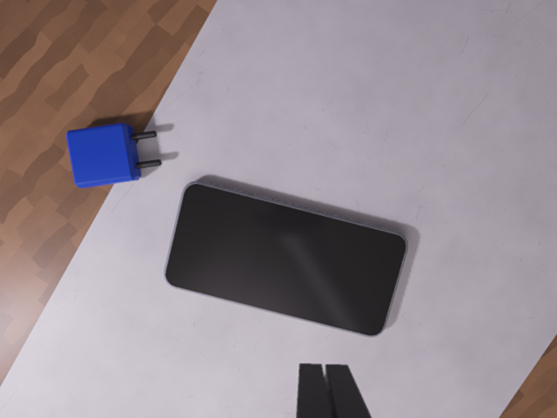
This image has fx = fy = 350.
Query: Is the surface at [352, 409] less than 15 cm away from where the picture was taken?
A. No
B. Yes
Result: B.
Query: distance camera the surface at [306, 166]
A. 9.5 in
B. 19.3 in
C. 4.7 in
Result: A.
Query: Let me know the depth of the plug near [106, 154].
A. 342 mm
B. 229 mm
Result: B.
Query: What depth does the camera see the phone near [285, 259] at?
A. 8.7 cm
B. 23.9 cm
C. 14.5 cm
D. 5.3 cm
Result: B.
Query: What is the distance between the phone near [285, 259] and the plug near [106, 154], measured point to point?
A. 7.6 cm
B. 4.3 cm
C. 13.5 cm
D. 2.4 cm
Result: C.
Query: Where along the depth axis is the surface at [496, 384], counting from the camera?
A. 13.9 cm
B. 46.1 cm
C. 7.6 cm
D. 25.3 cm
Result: D.
